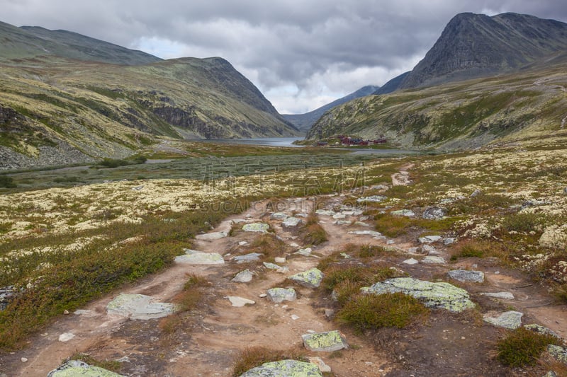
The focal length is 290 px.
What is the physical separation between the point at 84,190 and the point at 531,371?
50317mm

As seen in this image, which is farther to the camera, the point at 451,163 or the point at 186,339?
the point at 451,163

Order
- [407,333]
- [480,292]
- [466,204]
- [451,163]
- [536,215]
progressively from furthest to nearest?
1. [451,163]
2. [466,204]
3. [536,215]
4. [480,292]
5. [407,333]

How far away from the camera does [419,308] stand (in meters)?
9.37

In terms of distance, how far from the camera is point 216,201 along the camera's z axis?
116ft

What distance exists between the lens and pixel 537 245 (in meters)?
13.5

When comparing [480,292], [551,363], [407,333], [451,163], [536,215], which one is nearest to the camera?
[551,363]

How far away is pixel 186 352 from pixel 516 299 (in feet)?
36.1

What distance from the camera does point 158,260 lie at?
1520 centimetres

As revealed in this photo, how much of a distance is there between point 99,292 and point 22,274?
409 cm

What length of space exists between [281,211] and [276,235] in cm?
934

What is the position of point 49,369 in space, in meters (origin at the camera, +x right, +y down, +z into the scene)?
(-6.04, 4.69, 7.37)

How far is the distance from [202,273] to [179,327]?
5.60 metres

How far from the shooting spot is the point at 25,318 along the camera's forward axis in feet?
30.5

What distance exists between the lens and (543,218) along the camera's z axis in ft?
51.8

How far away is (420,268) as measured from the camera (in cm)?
1364

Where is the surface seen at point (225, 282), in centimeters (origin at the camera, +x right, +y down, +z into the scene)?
(-279, 449, 1358)

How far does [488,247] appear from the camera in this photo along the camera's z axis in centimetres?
1462

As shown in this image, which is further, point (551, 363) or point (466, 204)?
point (466, 204)

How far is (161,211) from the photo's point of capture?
29.7 metres

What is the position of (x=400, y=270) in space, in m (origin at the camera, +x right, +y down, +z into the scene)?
(5.24, 3.67, 12.73)

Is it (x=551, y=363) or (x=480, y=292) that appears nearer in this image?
(x=551, y=363)

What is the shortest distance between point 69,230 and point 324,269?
2077cm
